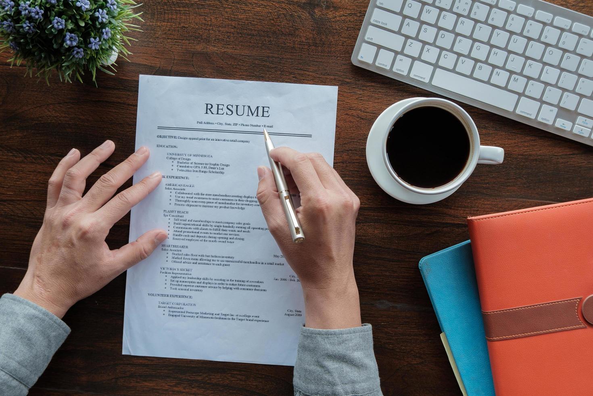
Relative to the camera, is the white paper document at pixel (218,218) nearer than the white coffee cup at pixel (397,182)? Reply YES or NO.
NO
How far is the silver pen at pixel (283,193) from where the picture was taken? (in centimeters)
about 43.0 cm
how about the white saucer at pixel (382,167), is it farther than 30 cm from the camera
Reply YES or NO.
YES
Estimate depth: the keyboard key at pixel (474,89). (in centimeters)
about 48.0 cm
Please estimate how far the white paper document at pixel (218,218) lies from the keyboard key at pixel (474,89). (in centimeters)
about 31.2 cm
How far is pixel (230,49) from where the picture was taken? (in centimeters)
about 49.4 cm
